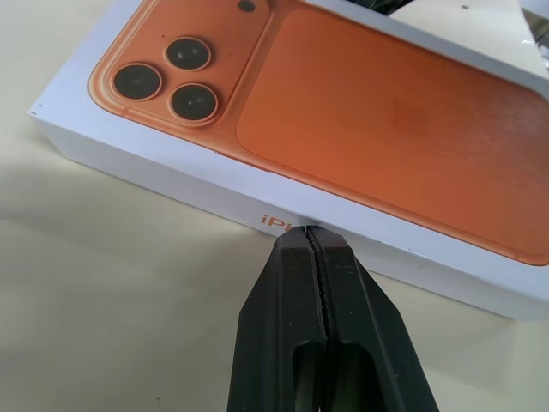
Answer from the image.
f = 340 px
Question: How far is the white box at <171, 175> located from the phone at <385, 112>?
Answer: The real-world distance between the white box at <171, 175> and the phone at <385, 112> is approximately 70mm.

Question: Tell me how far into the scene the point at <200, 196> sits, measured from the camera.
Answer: The point at <200, 196> sits 103mm from the camera.

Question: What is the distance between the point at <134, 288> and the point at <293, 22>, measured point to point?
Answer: The direct distance between the point at <134, 288> and the point at <293, 22> works out to 103mm.

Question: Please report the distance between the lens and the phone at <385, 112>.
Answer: The depth of the phone at <385, 112> is 110mm.

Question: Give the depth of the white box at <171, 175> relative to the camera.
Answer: The distance between the lens and the white box at <171, 175> is 95mm.

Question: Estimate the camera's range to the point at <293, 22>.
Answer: The distance between the lens and the point at <293, 22> is 118mm.

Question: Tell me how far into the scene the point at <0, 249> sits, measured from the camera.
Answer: Relative to the camera, the point at <0, 249> sits at a depth of 98mm.

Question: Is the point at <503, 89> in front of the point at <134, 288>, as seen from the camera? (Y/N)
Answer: N

